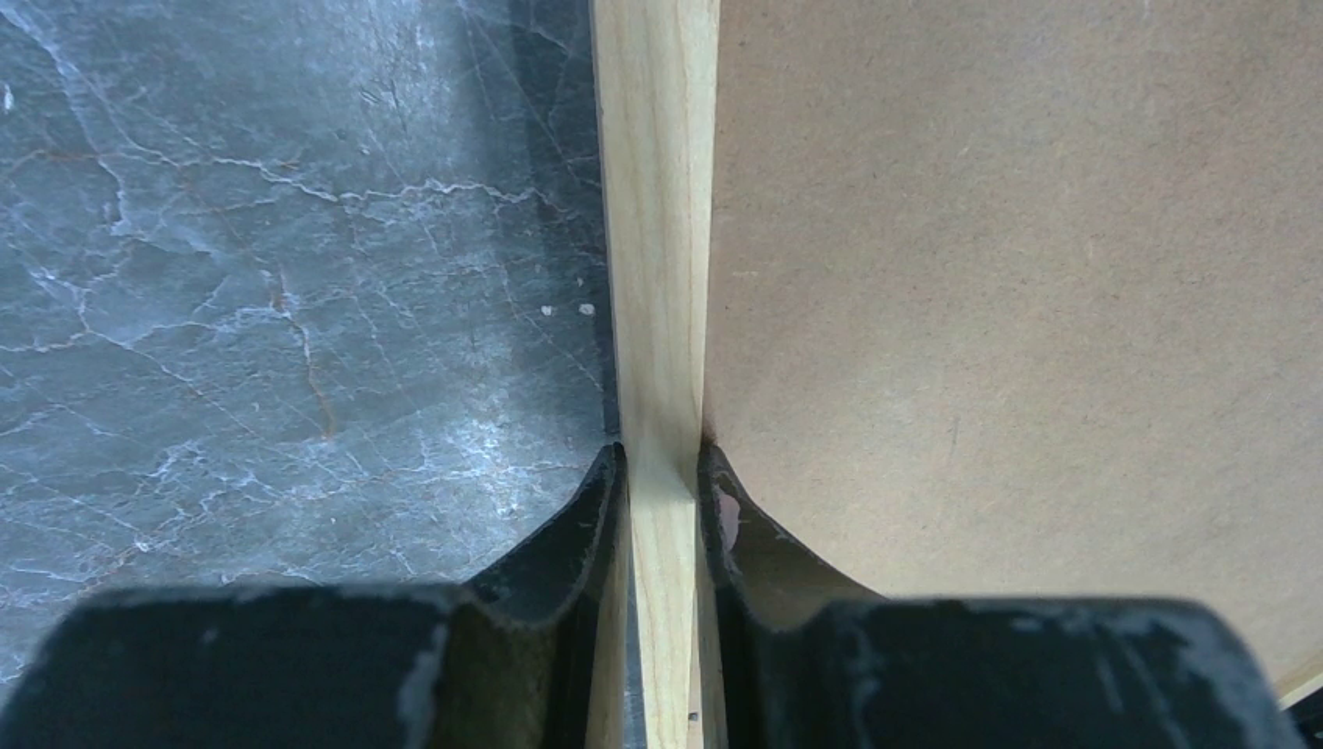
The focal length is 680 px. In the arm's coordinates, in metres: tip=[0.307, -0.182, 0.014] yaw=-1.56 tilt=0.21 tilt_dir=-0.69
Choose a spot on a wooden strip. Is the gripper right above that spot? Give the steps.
Wooden strip: pixel (654, 35)
Going straight down, the gripper lands at: (663, 460)
Gap right in the image: about 0.000 m
Gap up in the image: about 0.087 m
Image right, in the arm's axes = (cos(yaw), sin(yaw)) = (cos(-1.56), sin(-1.56)) = (0.011, -1.000)
Image up, in the arm's axes = (-sin(yaw), cos(yaw)) = (1.000, 0.011)
Move = gap right * image right + gap up * image up = 0.000 * (0.011, -1.000) + 0.087 * (1.000, 0.011) = (0.087, 0.001) m
Goal = tip + move = (0.307, -0.182) + (0.087, 0.001) = (0.394, -0.181) m
Distance to move = sqrt(0.087^2 + 0.001^2) = 0.087 m
Lined up (within 0.02 m)? 0.087 >= 0.02, so no
